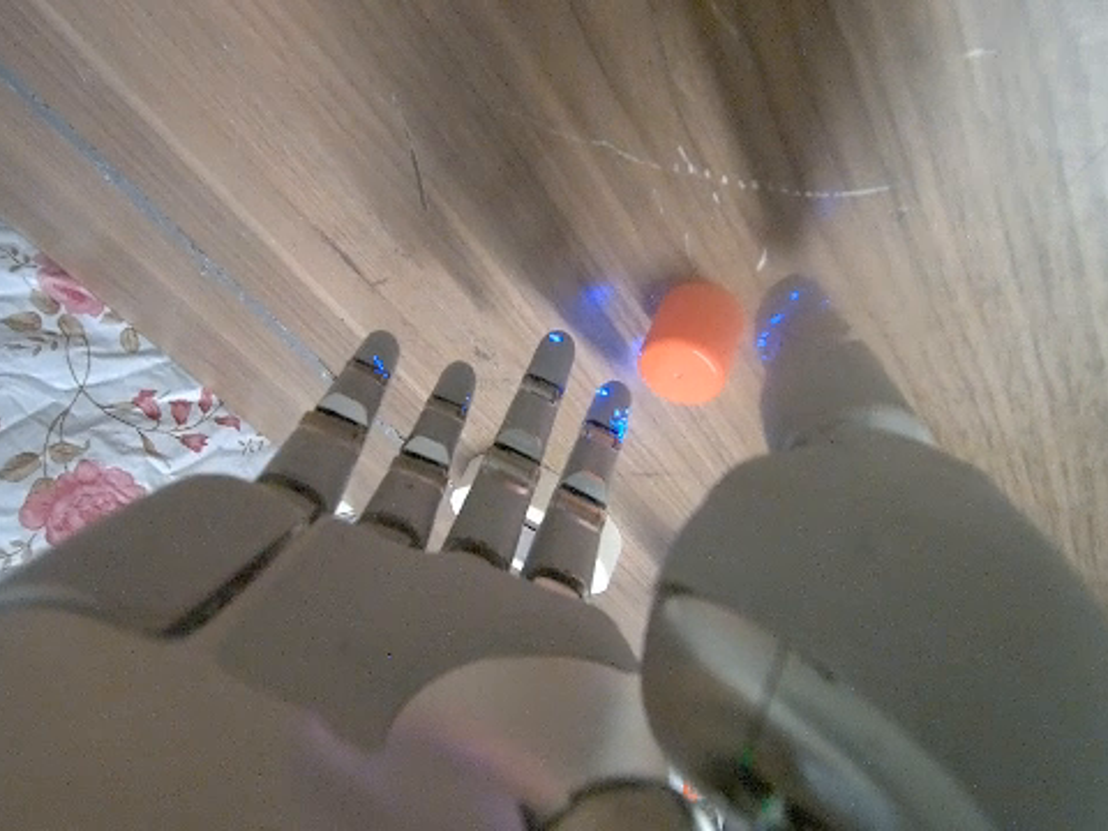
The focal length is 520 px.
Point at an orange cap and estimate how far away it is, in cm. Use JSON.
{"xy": [700, 322], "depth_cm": 14.9}
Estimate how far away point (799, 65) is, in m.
0.108
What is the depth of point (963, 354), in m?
0.135
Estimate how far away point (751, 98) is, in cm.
11.6
